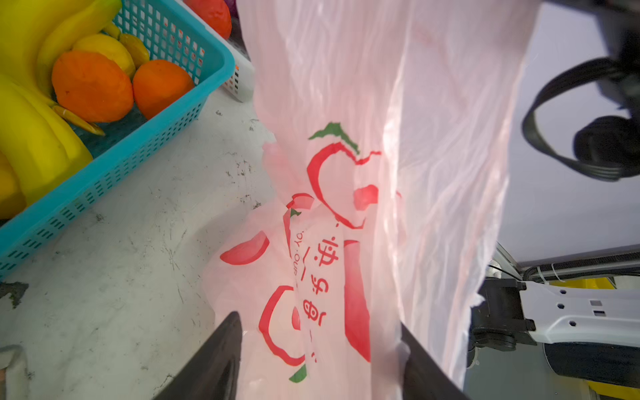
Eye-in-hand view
End effector frame, image vertical: up or down toward the orange fruit at column 161, row 81? Return JSON.
Answer: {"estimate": "up"}
Determine the axial distance between the fingertips and the orange fruit at column 161, row 81. In mm, please. Return JSON.
Answer: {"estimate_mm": 244}
Checking alignment with the orange fruit at column 161, row 81: does the arm go left or right? Return JSON.
Answer: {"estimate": "left"}
Is the teal basket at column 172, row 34 further left than the gripper is? Return JSON.
Answer: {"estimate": true}
How far forward, along the gripper's axis, is the teal basket from the tips of the jaws, in mm? Return JSON.
Answer: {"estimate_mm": 290}
